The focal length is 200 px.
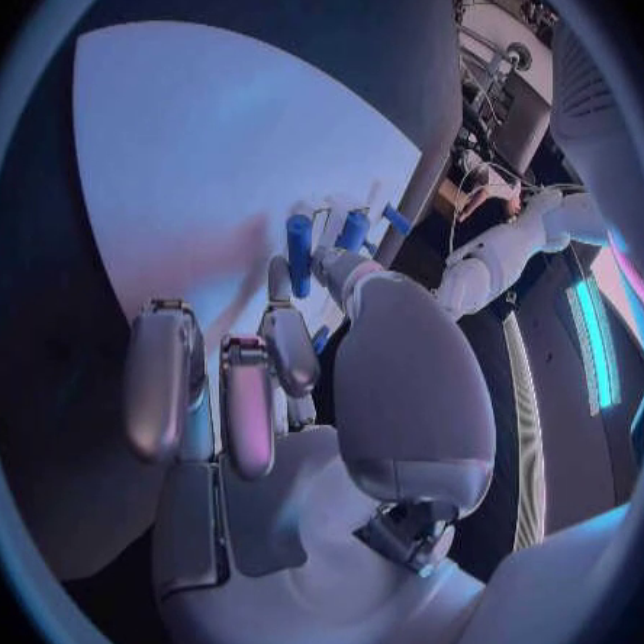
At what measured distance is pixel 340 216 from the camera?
13.9 centimetres

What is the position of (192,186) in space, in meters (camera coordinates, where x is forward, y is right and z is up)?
(0.061, -0.053, 0.044)

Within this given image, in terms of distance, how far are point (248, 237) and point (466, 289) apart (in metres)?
0.386

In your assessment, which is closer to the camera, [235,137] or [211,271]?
[235,137]

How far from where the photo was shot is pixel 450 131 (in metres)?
0.335

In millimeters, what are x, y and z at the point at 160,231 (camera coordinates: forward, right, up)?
(59, -66, 29)

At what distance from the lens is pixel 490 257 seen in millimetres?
302

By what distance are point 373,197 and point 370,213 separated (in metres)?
0.020

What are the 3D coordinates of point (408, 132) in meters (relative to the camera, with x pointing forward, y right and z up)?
(0.177, 0.105, 0.181)

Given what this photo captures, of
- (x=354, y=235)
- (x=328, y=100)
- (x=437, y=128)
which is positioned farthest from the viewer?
(x=437, y=128)

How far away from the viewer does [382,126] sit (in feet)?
0.441

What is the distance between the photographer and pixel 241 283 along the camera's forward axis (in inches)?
4.76

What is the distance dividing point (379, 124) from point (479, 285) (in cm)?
32.3

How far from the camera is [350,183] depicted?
152 millimetres

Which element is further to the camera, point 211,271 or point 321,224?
point 321,224

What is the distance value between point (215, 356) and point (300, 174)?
0.407ft

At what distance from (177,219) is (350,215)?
0.121 metres

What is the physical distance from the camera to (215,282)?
0.101 m

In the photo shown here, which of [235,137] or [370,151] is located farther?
[370,151]

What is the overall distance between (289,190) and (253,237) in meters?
0.032

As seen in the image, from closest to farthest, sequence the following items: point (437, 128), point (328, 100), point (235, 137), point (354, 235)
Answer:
point (235, 137) → point (328, 100) → point (354, 235) → point (437, 128)

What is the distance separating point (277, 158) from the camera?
86 millimetres

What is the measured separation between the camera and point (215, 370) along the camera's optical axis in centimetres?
15.2
